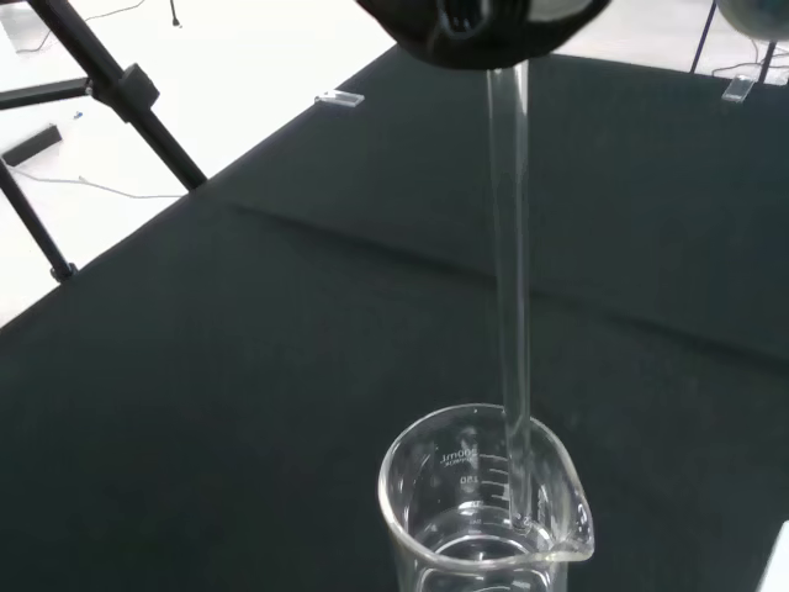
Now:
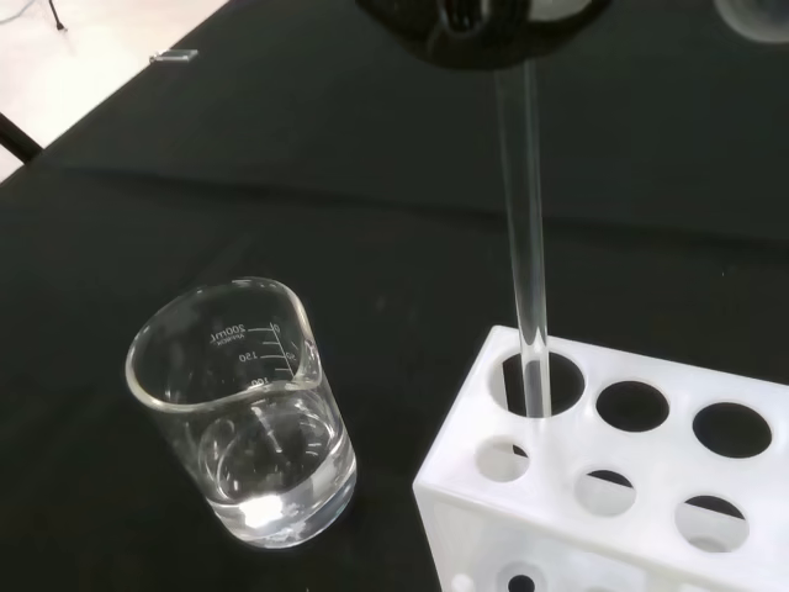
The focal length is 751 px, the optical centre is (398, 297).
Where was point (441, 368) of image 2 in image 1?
[647, 510]
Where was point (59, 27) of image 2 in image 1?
[175, 23]
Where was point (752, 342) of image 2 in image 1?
out of view
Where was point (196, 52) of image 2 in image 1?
[362, 98]
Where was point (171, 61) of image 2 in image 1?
[337, 104]
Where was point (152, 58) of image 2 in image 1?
[317, 98]
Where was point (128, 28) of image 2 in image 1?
[241, 34]
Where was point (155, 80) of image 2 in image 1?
[320, 123]
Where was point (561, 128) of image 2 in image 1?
[764, 247]
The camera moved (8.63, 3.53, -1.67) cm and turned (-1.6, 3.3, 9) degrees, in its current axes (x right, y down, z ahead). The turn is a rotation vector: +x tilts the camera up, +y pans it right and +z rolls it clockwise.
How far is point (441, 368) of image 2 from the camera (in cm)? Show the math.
Match in image 1: (647, 510)
Lens distortion: small
Without the rotation = (647, 510) rotated by (1.6, -3.3, -9) degrees = (626, 447)
Shift in x = 626 − 441 = 185 px
Pixels from centre = 626 − 398 = 228 px
Depth = (focal length × move right − pixels from centre × move ahead) / shift = (751 × 8.63 − 228 × (-1.67)) / 185 = (6481.13 − (-380.76)) / 185 = 6861.89 / 185 = 37.1 cm
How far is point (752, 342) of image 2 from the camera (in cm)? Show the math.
Match in image 1: out of view, so can't triangulate
Depth by eye ≈ 35.7 cm
